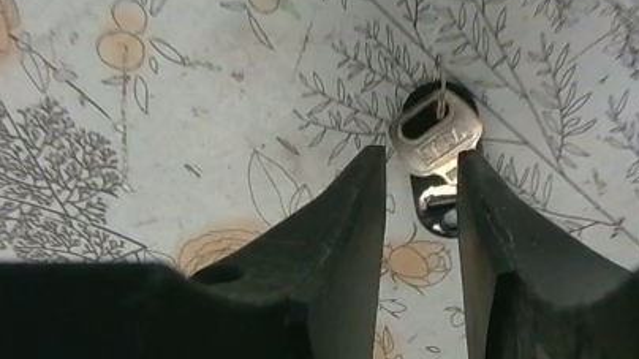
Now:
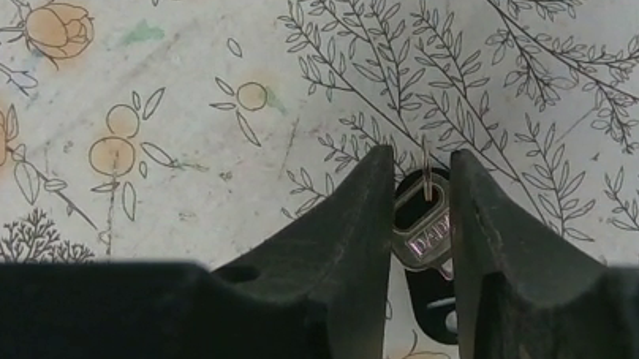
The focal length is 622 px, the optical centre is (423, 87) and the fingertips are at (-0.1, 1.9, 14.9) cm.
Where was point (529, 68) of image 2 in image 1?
out of view
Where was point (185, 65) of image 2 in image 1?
out of view
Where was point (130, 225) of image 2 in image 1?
[144, 117]
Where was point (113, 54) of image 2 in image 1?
out of view
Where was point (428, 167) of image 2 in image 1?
[441, 83]
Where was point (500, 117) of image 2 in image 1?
[515, 35]
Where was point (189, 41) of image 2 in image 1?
out of view
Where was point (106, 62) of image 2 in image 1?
out of view
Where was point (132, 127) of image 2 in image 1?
[139, 22]
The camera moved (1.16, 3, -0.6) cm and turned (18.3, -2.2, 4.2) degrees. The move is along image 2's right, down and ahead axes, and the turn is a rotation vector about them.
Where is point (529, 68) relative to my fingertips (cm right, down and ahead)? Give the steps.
Same point in image 1: out of view, so can't triangulate
Depth ≈ 17.5 cm
Right of the camera = (x - centre x) × depth / focal length = (529 - 423) × 17.5 / 622 = 3.0 cm
Down from the camera = (y - centre y) × depth / focal length = (68 - 87) × 17.5 / 622 = -0.5 cm
Offset = (right, down, depth) - fingertips = (3.0, -0.5, 17.5) - (-0.1, 1.9, 14.9) = (3.1, -2.4, 2.6) cm
Would closing now pinch that exact spot? no
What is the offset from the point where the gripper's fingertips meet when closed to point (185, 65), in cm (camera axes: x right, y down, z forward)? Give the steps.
Same point in image 1: out of view, so can't triangulate
Depth ≈ 17.2 cm
Right of the camera = (x - centre x) × depth / focal length = (185 - 423) × 17.2 / 622 = -6.6 cm
Down from the camera = (y - centre y) × depth / focal length = (65 - 87) × 17.2 / 622 = -0.6 cm
Offset = (right, down, depth) - fingertips = (-6.6, -0.6, 17.2) - (-0.1, 1.9, 14.9) = (-6.5, -2.5, 2.3) cm
Would closing now pinch that exact spot? no
